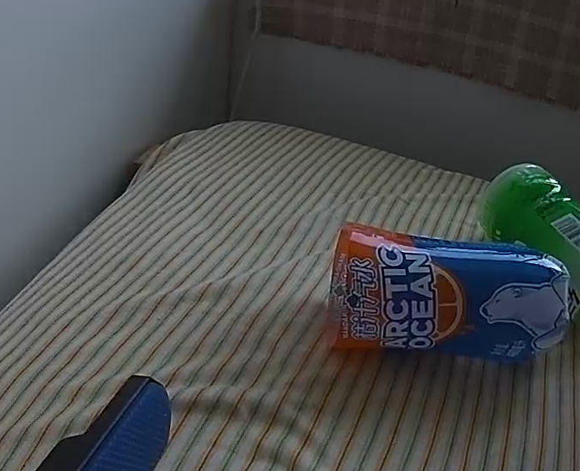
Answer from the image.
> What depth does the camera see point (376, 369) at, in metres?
0.263 metres
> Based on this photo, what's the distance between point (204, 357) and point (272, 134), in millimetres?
282 millimetres
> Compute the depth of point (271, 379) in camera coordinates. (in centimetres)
25.4 centimetres
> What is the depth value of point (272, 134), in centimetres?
49.6 centimetres
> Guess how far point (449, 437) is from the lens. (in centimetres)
23.2 centimetres
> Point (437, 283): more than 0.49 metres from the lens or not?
No
